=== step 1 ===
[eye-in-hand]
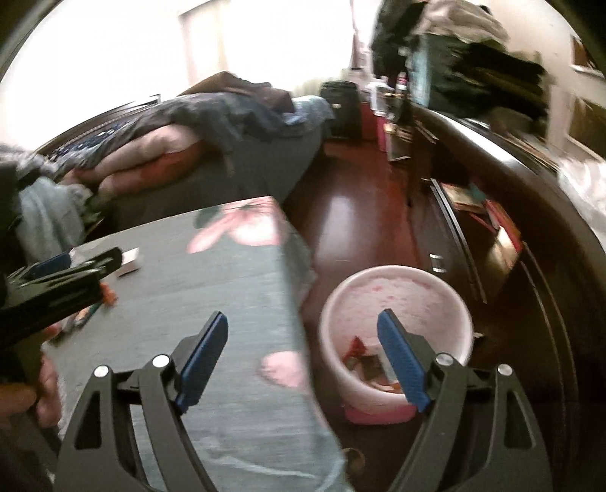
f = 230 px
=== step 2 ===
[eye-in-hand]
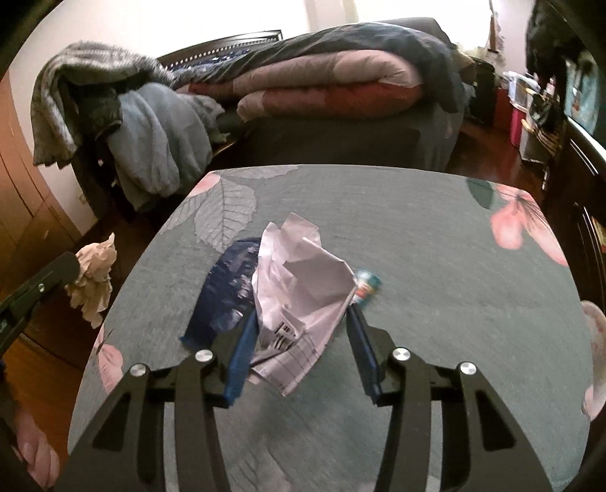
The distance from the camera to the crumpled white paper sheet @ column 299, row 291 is 11 centimeters.
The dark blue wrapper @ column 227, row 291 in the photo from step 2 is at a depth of 18 centimeters.
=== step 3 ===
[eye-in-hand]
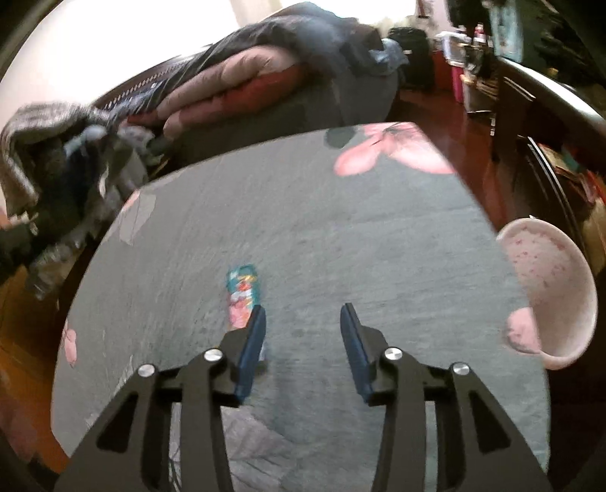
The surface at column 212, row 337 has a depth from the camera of 15 centimeters.
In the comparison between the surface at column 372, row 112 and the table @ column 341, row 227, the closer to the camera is the table @ column 341, row 227.
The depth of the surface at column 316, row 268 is 17 centimeters.
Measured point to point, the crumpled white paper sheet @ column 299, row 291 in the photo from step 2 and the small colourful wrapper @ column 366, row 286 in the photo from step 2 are 8 centimeters apart.
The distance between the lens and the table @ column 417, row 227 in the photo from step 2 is 22 centimeters.
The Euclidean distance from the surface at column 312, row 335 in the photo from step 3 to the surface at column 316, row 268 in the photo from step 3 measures 5 centimeters.
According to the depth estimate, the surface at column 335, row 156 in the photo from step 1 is 212 centimeters from the camera.
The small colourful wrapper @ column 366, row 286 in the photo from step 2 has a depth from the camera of 18 centimeters.
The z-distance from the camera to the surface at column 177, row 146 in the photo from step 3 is 69 centimeters.
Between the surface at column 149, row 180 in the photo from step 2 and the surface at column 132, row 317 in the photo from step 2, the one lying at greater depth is the surface at column 149, row 180 in the photo from step 2.
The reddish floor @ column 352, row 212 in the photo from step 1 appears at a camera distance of 135 centimeters.
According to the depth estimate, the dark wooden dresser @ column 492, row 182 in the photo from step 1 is 32 centimeters from the camera.
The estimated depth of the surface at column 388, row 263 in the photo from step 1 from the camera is 101 centimeters.
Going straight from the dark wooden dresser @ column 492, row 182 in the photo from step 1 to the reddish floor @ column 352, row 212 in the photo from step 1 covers 104 centimeters.
